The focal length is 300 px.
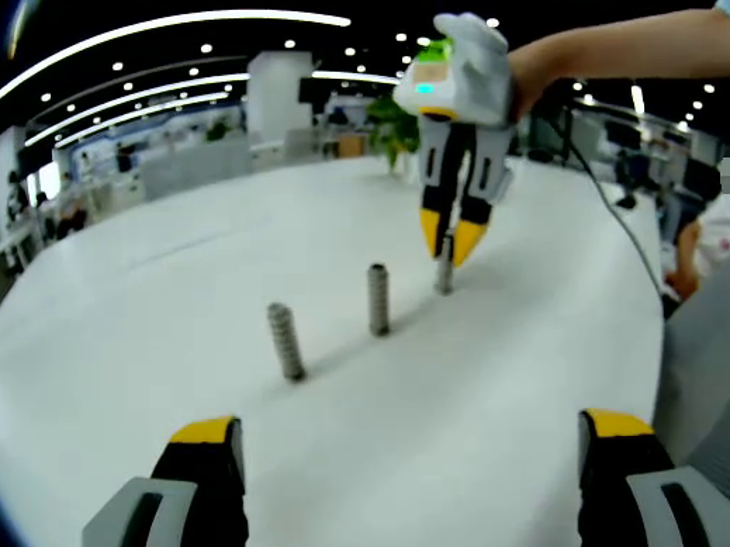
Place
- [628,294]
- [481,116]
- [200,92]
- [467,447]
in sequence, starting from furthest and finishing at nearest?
1. [200,92]
2. [628,294]
3. [481,116]
4. [467,447]

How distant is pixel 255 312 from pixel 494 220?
1.360 feet

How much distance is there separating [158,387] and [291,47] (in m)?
5.747

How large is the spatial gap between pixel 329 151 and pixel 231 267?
3.511 metres

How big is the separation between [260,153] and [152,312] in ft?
9.082

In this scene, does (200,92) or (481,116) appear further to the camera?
(200,92)

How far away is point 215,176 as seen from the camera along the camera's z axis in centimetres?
93.7

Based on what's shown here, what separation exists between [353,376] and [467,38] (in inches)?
9.06

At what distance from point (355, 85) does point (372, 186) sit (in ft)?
17.814

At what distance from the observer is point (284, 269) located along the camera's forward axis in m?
0.337

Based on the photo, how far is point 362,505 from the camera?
0.114 meters

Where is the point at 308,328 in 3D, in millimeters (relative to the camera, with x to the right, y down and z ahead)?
(-47, 45, 243)

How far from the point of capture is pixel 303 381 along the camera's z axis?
0.628 ft

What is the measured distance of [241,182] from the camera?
904mm

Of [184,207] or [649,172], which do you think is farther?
[649,172]

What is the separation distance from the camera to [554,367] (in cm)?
18.1

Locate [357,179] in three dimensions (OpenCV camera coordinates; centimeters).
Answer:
(-2.4, -26.3, 80.9)

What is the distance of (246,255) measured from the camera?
37.7cm

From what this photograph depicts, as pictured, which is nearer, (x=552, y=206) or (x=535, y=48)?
(x=535, y=48)

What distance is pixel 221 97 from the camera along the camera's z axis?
14.349 feet

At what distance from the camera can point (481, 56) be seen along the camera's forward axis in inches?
5.33

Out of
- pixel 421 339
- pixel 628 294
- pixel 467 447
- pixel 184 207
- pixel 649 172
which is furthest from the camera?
pixel 649 172

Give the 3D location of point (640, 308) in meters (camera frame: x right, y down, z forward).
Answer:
(0.307, 0.039, 0.228)
